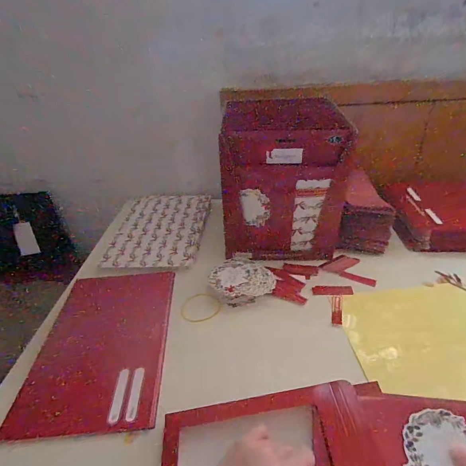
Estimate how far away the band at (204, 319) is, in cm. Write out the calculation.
Edges: (180, 308), (221, 307)
Physical size ~ 6.7 cm
Size in the image = sqrt((221 - 180)**2 + (308 - 307)**2) = 41 px
Focal length ~ 300 px
Distance from the camera = focal length * physical size / size in the image = 300 * 6.7 / 41 = 49.0 cm
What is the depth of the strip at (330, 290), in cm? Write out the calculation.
Edges: (311, 290), (353, 291)
Physical size ~ 6.8 cm
Size in the image = sqrt((353 - 311)**2 + (291 - 290)**2) = 42 px
Distance from the camera = focal length * physical size / size in the image = 300 * 6.8 / 42 = 48.6 cm
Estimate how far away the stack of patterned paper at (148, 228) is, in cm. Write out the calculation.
Edges: (100, 266), (210, 196)
Physical size ~ 28.7 cm
Size in the image = sqrt((210 - 100)**2 + (266 - 196)**2) = 130 px
Distance from the camera = focal length * physical size / size in the image = 300 * 28.7 / 130 = 66.2 cm
